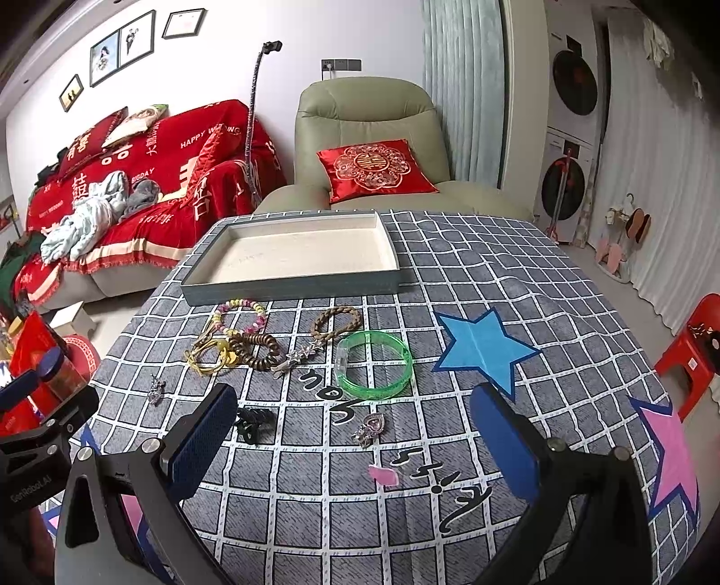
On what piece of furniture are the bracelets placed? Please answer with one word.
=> Table
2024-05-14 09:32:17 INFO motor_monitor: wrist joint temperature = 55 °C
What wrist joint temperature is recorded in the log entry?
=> 55 °C
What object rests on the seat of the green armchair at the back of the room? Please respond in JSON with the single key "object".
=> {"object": "red cushion"}
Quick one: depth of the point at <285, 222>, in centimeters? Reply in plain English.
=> The point at <285, 222> sits about 48.9 cm away.
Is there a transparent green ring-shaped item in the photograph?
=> Yes, there is.
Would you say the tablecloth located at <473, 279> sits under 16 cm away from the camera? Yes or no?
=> No
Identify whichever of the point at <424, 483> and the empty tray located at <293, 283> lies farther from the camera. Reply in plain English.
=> The empty tray located at <293, 283> is farther.
